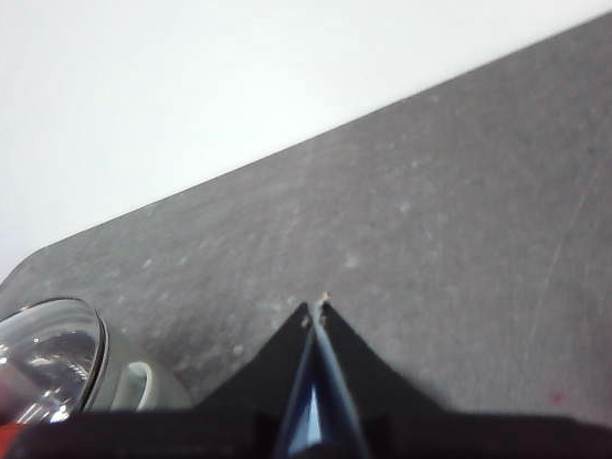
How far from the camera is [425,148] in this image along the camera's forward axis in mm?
614

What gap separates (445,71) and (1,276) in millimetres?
1017

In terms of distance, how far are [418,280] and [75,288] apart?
0.593 m

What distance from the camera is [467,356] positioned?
14.61 inches

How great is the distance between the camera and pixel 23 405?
466 mm

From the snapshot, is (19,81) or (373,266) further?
(19,81)

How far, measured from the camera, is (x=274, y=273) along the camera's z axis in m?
0.574

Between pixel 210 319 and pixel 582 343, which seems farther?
pixel 210 319

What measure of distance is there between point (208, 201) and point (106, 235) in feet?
0.796

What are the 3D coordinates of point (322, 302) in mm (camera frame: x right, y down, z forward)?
(16, 73, 495)

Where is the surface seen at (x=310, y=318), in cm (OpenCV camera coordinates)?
(0.1, 2.1, 11.9)

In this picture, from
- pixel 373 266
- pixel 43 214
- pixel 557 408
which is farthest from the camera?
pixel 43 214

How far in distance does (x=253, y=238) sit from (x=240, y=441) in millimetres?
603

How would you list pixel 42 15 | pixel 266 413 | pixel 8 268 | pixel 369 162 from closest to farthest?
pixel 266 413 → pixel 369 162 → pixel 42 15 → pixel 8 268

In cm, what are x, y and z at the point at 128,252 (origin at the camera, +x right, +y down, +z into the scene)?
(-28.9, 3.7, 82.0)

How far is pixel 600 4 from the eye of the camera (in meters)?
0.645

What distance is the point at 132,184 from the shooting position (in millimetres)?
927

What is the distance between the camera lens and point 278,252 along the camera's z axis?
1.977ft

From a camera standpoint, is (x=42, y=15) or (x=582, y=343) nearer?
(x=582, y=343)

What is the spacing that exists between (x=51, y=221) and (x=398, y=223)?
76.8 centimetres

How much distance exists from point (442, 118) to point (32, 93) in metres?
0.658

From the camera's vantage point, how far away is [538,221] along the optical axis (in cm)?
43.4

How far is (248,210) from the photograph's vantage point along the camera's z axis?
28.64 inches
